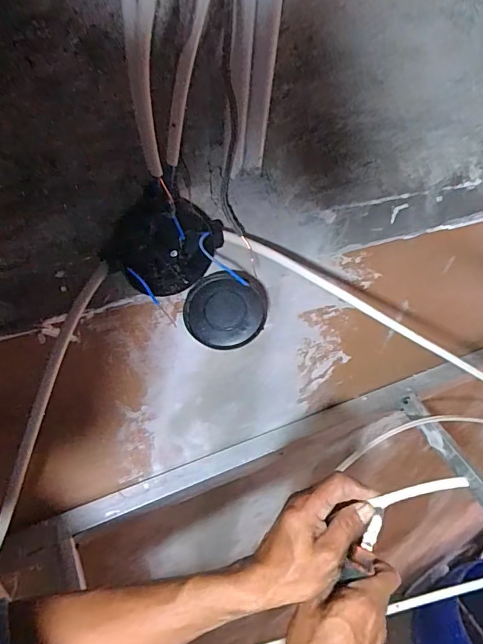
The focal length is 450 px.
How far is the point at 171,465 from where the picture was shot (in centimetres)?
65.0

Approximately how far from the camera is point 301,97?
1.368 feet

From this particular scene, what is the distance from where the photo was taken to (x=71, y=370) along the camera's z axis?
464 millimetres

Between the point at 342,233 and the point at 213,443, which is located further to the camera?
the point at 213,443

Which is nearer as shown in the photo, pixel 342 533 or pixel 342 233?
pixel 342 533

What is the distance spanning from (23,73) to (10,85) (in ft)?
0.042

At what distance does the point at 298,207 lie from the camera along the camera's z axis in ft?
1.501

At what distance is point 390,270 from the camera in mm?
605

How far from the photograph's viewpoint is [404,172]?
1.647 ft

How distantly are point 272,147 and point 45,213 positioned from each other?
21.3 cm

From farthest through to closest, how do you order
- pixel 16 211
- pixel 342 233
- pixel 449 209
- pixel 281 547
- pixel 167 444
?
pixel 167 444
pixel 449 209
pixel 342 233
pixel 281 547
pixel 16 211

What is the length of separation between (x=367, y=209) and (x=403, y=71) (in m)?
0.136

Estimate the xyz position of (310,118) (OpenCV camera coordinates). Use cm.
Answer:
(6.6, -19.6, 43.1)

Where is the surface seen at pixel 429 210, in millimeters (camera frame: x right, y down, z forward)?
(230, -136, 547)

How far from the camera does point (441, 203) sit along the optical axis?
547 millimetres

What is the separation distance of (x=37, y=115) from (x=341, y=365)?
52.4 centimetres

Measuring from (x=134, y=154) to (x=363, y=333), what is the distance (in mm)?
432

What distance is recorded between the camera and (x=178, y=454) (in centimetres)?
64.3

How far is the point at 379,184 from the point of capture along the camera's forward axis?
0.491m

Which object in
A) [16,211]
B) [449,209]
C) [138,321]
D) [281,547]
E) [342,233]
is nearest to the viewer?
[16,211]

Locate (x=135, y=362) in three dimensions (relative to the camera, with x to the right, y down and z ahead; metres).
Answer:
(-0.117, 0.045, 0.495)

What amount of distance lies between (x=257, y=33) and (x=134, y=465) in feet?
1.718

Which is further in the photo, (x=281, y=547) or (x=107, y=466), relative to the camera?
(x=107, y=466)
